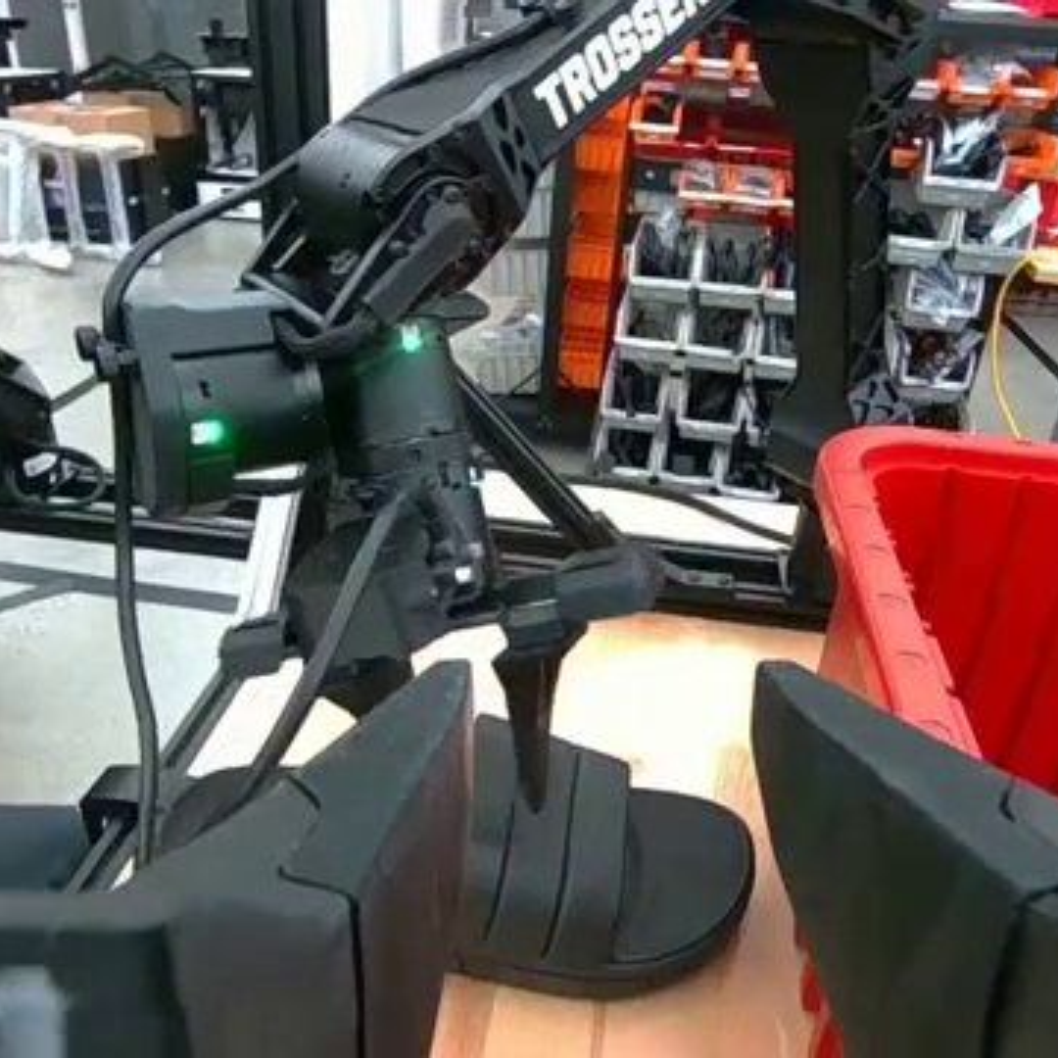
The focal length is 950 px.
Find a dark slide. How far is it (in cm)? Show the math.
Position in the image: (609, 880)
Opposite edges: (578, 998), (621, 761)
Size in pixels = √((621 − 578)² + (998 − 761)²) = 241 px
Actual size ≈ 10.3 cm
Distance = focal length × actual size / size in pixels = 950 × 10.3 / 241 = 40.6 cm
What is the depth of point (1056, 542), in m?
0.42
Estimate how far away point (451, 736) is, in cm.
8.6
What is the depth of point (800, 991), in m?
0.41
